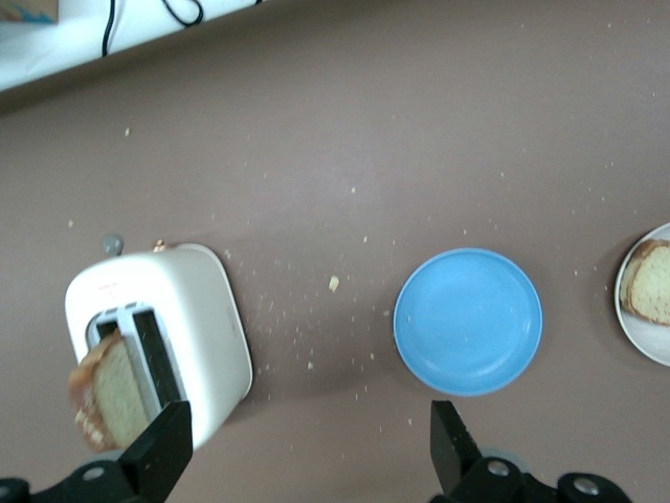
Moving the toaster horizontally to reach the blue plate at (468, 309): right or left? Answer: Right
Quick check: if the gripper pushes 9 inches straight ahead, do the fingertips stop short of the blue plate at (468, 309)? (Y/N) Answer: Y
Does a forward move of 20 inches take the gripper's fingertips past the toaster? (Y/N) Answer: Y
